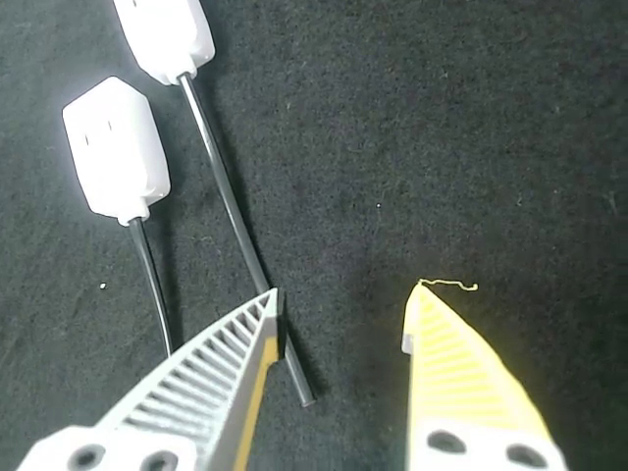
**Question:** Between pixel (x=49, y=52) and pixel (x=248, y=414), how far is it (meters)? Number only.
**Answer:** 0.211

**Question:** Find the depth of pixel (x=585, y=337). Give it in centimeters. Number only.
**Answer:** 12.7

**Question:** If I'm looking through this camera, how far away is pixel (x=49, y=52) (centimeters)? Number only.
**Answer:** 22.0

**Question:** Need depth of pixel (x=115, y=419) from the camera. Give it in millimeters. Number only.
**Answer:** 82

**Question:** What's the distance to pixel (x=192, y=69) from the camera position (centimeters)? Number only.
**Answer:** 17.6

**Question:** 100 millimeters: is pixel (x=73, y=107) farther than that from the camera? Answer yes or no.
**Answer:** yes

